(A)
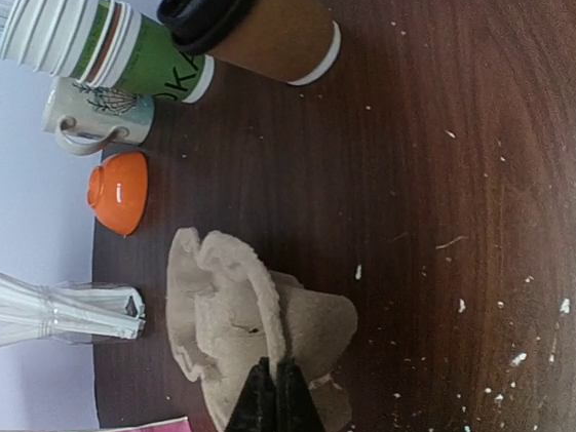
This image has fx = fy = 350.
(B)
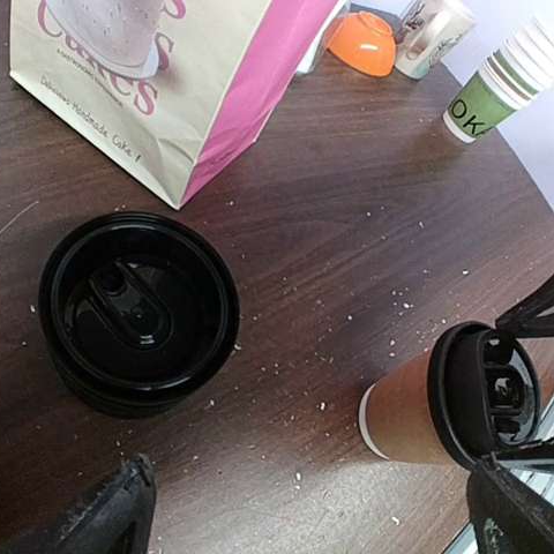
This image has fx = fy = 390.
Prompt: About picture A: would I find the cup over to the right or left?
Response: Left

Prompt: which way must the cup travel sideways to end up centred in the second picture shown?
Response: Left

